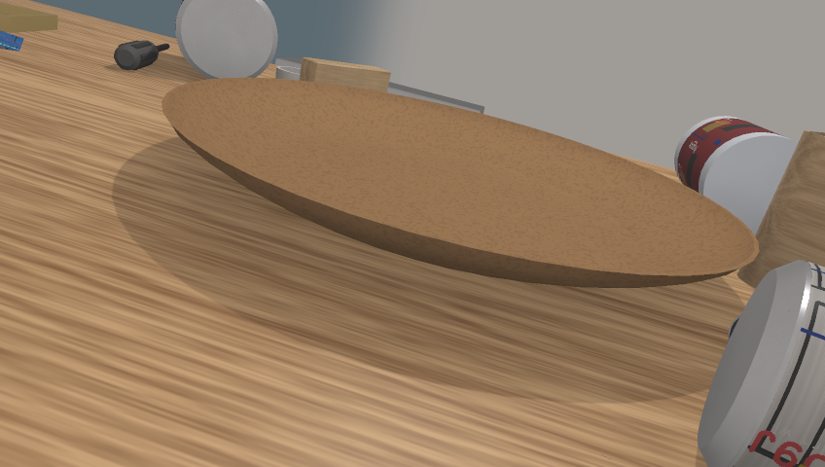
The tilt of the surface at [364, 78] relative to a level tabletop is 90 degrees.
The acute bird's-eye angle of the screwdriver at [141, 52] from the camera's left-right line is 84 degrees.
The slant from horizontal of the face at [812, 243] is 90 degrees.
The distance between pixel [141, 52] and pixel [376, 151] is 21 cm.
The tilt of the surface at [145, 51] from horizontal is 54 degrees.
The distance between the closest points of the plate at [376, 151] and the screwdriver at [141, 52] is 13 cm.
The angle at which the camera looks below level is 20 degrees.
